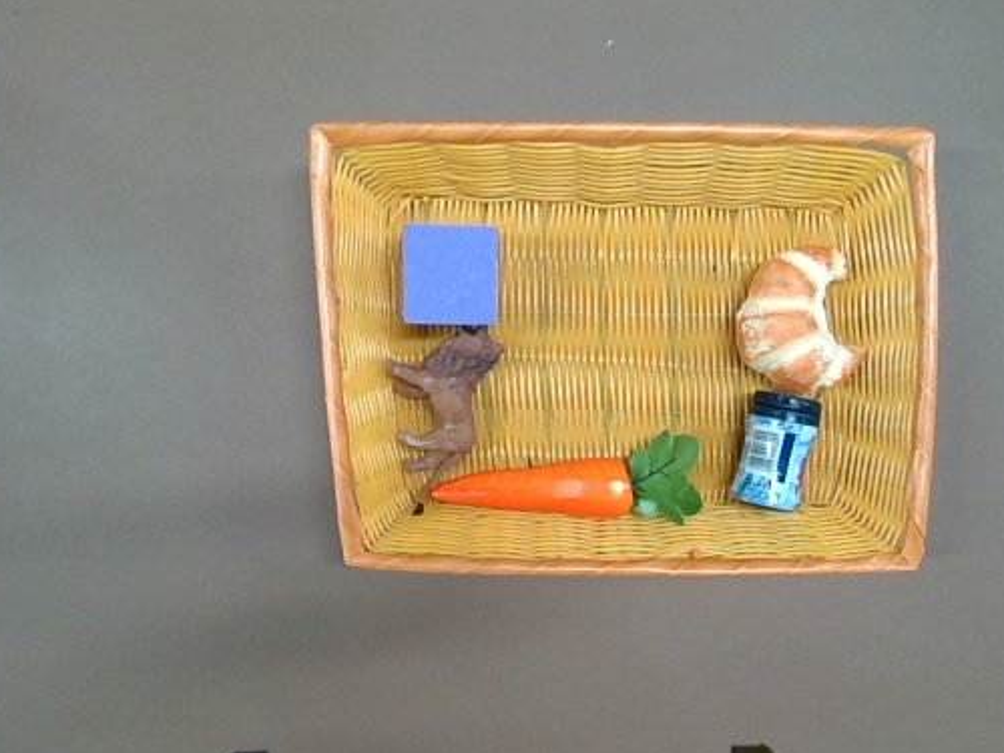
Would pulling the purple cube located at (446, 262) toward the carrot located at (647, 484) mean dragging it to the right in the image?
yes
To move the purple cube located at (446, 262) onto the spot of the croissant by the shortest path, which way does it go in the image, right or left?
right
Would swinging the camera right bring the croissant closer to the middle of the image?
yes
